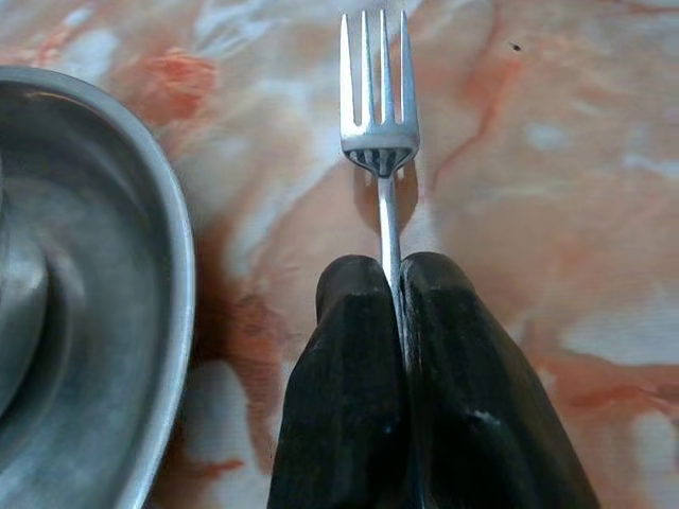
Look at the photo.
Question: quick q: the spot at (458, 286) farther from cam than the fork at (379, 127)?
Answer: no

